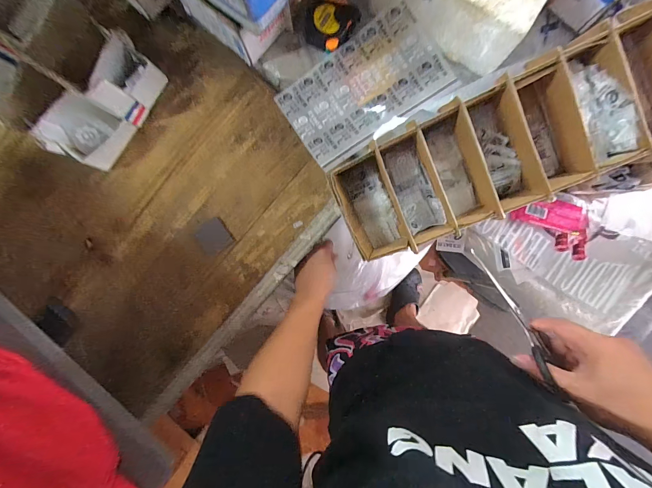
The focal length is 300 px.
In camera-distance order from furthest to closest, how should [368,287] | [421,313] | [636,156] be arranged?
[421,313]
[368,287]
[636,156]

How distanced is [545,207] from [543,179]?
0.361ft

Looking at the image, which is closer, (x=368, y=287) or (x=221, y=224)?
(x=221, y=224)

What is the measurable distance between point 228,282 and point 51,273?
0.36m

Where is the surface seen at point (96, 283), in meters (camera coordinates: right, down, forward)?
(-0.426, 0.073, 0.562)

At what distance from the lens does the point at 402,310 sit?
3.892ft

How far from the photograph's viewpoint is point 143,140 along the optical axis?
55.4cm

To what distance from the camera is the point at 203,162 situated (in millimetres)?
549

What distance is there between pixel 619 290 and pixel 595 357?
30.2 centimetres

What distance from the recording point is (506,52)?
0.43 meters

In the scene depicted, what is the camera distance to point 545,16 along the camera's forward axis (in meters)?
0.51

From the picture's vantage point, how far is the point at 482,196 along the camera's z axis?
0.45m

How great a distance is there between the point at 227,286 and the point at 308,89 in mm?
369

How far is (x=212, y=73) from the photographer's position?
542 mm

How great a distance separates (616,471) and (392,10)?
1.898ft

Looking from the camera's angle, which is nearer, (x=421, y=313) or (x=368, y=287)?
(x=368, y=287)

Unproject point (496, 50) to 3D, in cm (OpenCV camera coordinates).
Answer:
(24.6, -28.0, 43.9)

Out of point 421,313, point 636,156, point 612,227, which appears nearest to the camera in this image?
point 636,156

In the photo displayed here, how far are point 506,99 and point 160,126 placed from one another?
562 millimetres

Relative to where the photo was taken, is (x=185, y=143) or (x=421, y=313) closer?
(x=185, y=143)

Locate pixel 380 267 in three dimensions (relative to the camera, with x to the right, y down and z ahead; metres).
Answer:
(0.171, 0.072, 0.945)

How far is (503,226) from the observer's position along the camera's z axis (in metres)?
0.50

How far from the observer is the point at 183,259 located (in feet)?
1.80
